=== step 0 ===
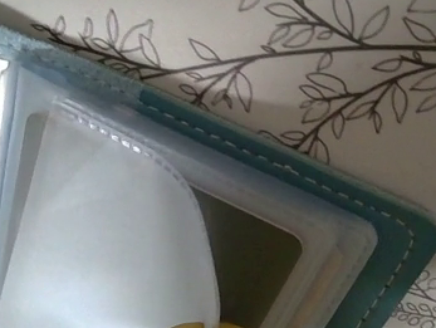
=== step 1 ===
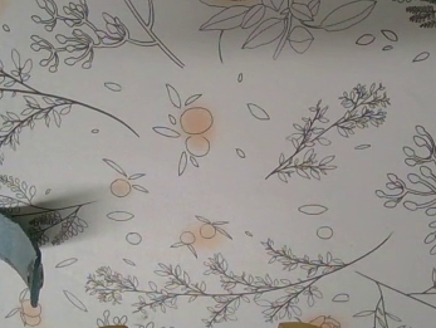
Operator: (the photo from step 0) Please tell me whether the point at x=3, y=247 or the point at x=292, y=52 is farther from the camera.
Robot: The point at x=3, y=247.
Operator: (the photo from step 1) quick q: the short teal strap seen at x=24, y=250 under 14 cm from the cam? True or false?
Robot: False.
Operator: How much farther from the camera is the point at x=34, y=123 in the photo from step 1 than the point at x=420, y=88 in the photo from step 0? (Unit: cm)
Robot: 12 cm.
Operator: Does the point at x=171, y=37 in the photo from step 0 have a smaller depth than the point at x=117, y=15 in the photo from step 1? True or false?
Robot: True.
